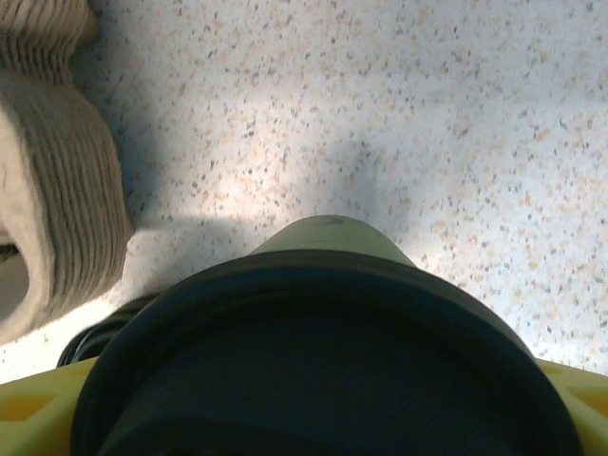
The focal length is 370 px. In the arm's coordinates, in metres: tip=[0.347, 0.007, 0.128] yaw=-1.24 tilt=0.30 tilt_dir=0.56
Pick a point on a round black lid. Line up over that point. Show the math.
Round black lid: at (328, 361)
Spot straight below the gripper: (324, 256)
Gap right in the image ≈ 0.005 m
Gap up in the image ≈ 0.021 m (measured parallel to the ground, though from here the point appears below the landing spot)
Image right, in the arm's axes = (cos(yaw), sin(yaw)) = (cos(-1.24), sin(-1.24)) = (0.325, -0.946)
Image up, in the arm's axes = (-sin(yaw), cos(yaw)) = (0.946, 0.325)
Move = gap right · image right + gap up · image up = 0.005 · (0.325, -0.946) + 0.021 · (0.946, 0.325) = (0.021, 0.002) m
Goal = tip + move = (0.347, 0.007) + (0.021, 0.002) = (0.368, 0.009) m
Distance to move = √(0.021² + 0.002²) = 0.021 m
Lined up before the move (within 0.02 m)? 0.021 ≥ 0.02, so no
